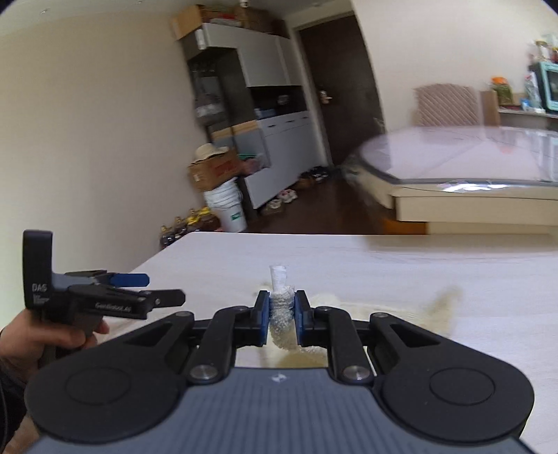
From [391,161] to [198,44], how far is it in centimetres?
221.9

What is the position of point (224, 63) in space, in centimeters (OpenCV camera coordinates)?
(-53.5, -169.4, 209.3)

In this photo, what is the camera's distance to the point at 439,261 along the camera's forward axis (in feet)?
0.964

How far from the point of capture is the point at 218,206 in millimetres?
2068

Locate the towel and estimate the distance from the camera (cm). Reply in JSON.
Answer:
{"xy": [283, 325], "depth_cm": 13.6}

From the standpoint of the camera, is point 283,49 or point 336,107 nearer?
point 283,49

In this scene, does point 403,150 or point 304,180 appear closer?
point 403,150

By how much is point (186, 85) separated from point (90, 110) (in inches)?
37.42

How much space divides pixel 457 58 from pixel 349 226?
1434 millimetres

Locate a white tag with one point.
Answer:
[278,276]

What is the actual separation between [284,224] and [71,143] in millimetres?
1773

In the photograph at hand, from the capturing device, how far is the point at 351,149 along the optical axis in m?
3.155

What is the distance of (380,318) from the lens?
3.44 inches

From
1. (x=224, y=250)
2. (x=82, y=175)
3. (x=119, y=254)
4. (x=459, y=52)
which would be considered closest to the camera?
(x=224, y=250)

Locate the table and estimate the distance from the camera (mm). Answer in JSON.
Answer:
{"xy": [401, 265], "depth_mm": 313}

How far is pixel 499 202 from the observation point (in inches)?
10.31

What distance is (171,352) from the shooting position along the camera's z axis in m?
0.064

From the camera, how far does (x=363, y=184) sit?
17.16 inches

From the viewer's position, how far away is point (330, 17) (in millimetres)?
2283

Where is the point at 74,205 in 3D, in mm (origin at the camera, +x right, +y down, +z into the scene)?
(-1339, -204, 1302)
